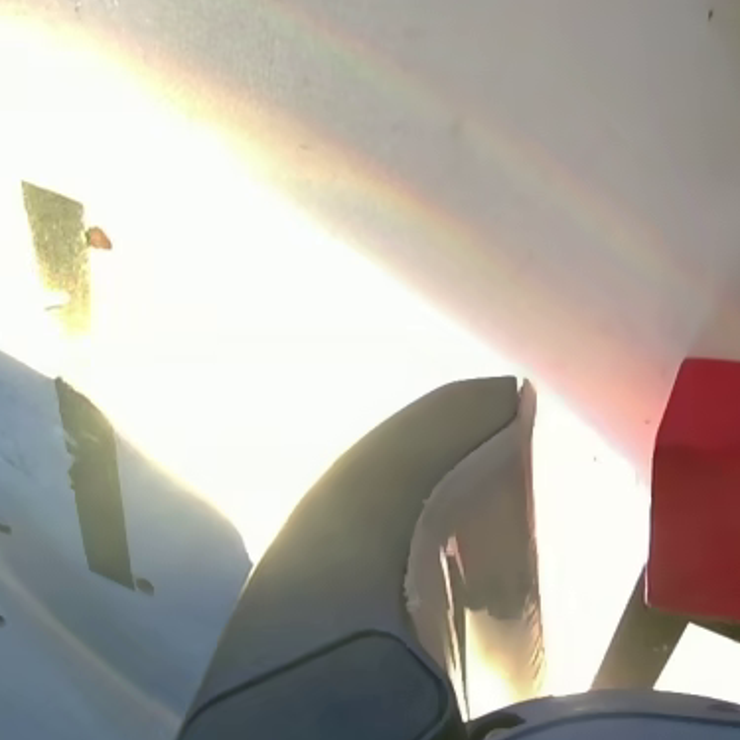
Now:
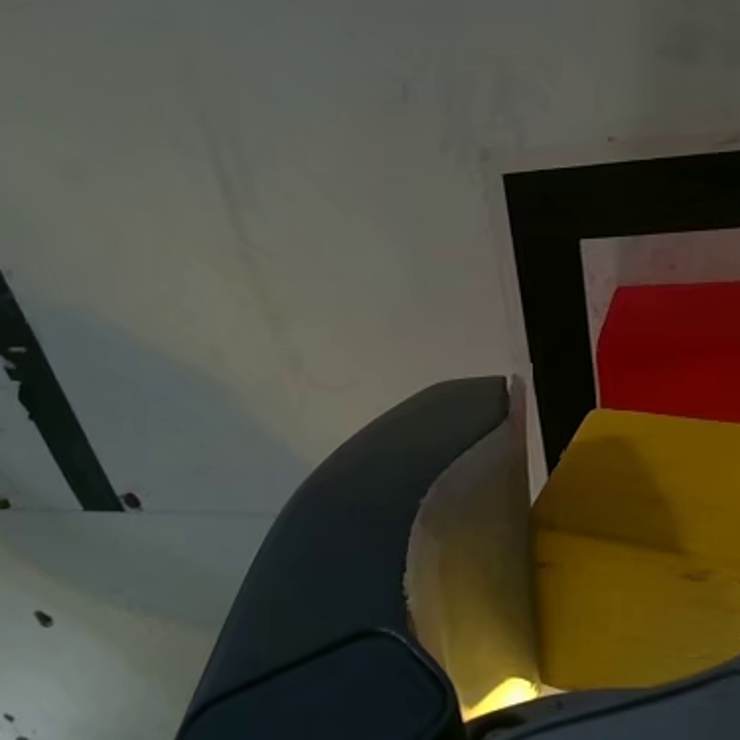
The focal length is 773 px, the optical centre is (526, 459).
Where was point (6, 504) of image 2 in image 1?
[8, 530]
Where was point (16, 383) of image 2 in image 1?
[71, 457]
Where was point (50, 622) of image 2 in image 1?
[4, 623]
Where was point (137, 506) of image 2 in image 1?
[148, 591]
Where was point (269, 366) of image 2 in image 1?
hidden
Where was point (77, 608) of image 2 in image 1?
[40, 627]
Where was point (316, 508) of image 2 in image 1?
on the gripper
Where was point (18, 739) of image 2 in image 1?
out of view
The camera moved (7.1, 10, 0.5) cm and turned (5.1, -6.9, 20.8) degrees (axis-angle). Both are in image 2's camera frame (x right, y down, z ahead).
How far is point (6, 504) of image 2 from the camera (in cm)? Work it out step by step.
Same point in image 1: (8, 530)
Lens distortion: small
Corrected for the turn = (8, 530) rotated by (-5.1, 6.9, -20.8) degrees = (189, 748)
Shift in y = 748 - 504 = 244 px
Pixels from centre = 748 - 459 = 289 px
Depth = (focal length * move down - pixels from centre * move ahead) / shift = (773 * 10 - 289 * 0.5) / 244 = (7730 - 144.5) / 244 = 7585.5 / 244 = 31.1 cm
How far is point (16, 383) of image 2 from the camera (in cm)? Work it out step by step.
Same point in image 1: (71, 457)
Lens distortion: small
Corrected for the turn = (71, 457) rotated by (-5.1, 6.9, -20.8) degrees = (221, 661)
Shift in y = 661 - 383 = 278 px
Pixels from centre = 661 - 459 = 202 px
Depth = (focal length * move down - pixels from centre * move ahead) / shift = (773 * 10 - 202 * 0.5) / 278 = (7730 - 101) / 278 = 7629 / 278 = 27.4 cm
